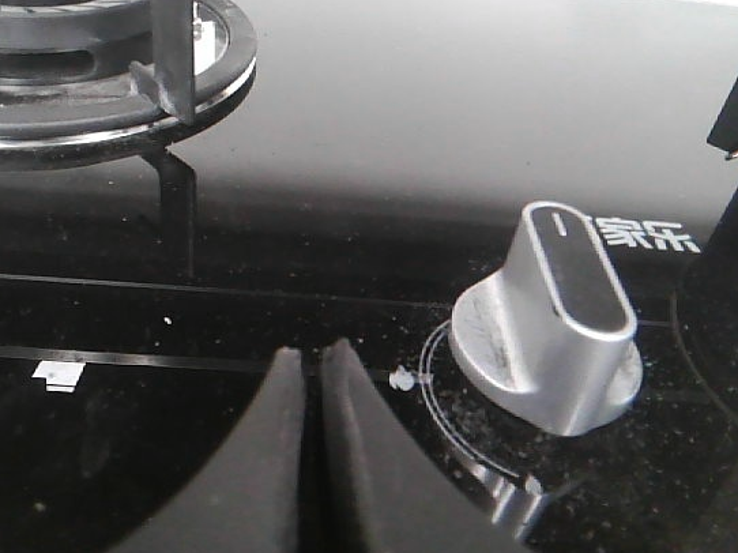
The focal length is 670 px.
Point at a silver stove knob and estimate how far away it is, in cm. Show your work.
Location: (541, 335)
Endpoints: (502, 408), (609, 262)
Size in pixels = sqrt((609 - 502)^2 + (408 - 262)^2) = 181 px
Actual size: about 4.1 cm
Distance from the camera = focal length * actual size / size in pixels = 670 * 4.1 / 181 = 15.2 cm
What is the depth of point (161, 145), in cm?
25.3
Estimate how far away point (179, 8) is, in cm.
21.9
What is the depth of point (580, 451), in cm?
15.9
